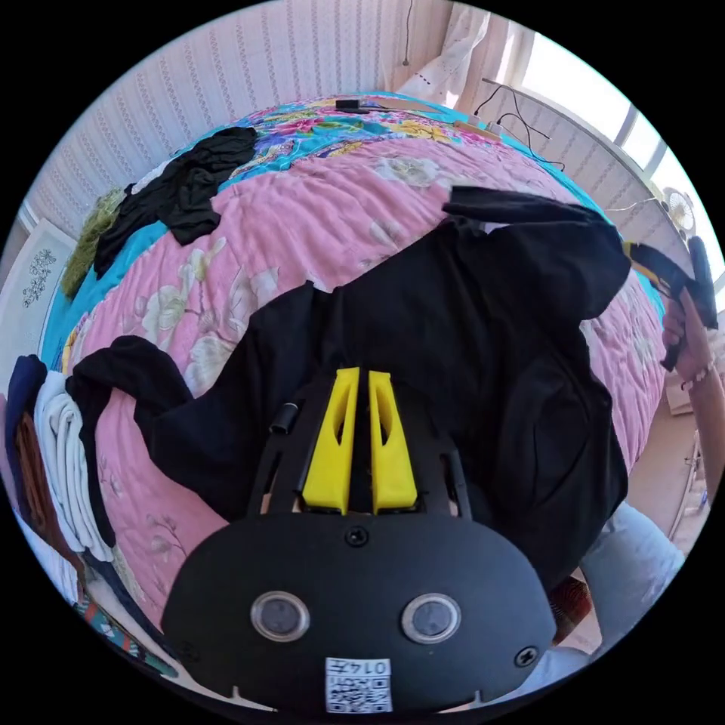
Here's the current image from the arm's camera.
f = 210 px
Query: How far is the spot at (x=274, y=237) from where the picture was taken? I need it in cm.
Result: Maybe 24.3 cm.
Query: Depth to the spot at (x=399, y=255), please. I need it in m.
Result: Its depth is about 0.240 m.
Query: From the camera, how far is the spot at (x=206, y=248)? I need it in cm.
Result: I'd say 24.3 cm.
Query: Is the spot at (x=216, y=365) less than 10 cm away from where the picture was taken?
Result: No
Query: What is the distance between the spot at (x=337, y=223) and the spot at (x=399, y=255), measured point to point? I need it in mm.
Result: It's about 101 mm.
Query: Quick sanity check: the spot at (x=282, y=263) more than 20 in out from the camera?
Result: No
